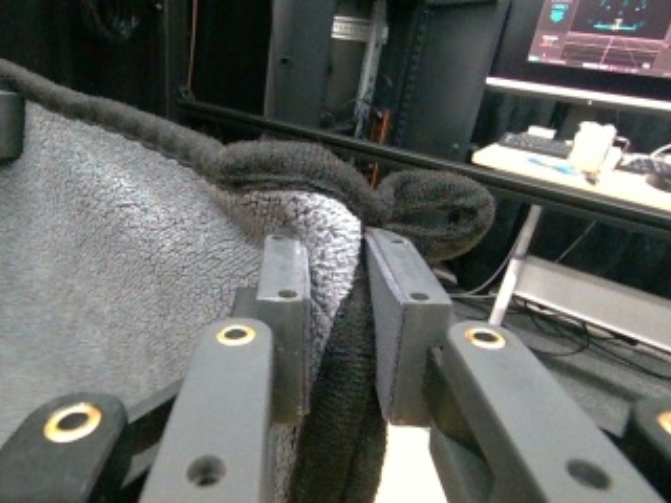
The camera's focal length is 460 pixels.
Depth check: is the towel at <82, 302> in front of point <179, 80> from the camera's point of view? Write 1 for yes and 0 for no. 1
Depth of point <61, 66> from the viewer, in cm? Estimated at 113.0 centimeters.
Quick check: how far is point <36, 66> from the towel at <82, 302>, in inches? roughly 48.9 inches
